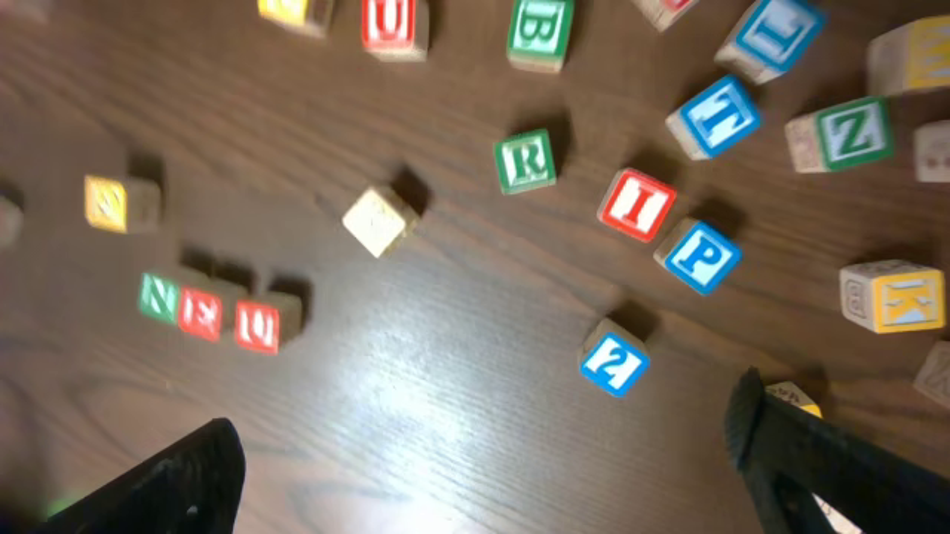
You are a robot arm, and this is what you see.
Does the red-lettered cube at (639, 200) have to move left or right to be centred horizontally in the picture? left
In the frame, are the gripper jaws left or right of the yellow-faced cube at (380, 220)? right
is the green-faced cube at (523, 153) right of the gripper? Yep.
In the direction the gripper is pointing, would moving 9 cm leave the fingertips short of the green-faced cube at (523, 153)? Yep.
